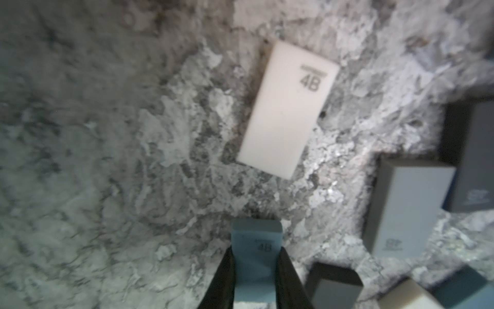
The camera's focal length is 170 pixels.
The estimated length of the pale grey eraser near 412,185 is 4.5 cm.
The z-distance from the camera to the pale grey eraser near 412,185 is 7.1 cm.
As the crow flies, the white eraser near 299,77 to the pale grey eraser near 412,185 is 6.3 cm.
